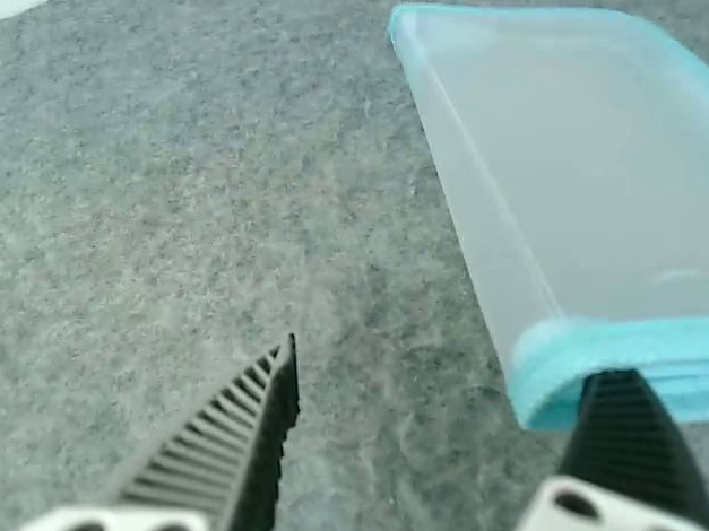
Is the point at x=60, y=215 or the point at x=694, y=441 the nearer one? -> point at x=694, y=441
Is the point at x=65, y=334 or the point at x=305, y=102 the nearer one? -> point at x=65, y=334
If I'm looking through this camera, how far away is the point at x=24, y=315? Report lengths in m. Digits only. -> 0.207
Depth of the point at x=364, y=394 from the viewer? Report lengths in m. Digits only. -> 0.182
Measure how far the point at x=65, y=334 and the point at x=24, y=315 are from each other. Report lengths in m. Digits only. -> 0.021
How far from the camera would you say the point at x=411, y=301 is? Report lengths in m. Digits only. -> 0.194
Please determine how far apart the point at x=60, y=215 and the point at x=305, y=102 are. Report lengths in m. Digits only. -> 0.122
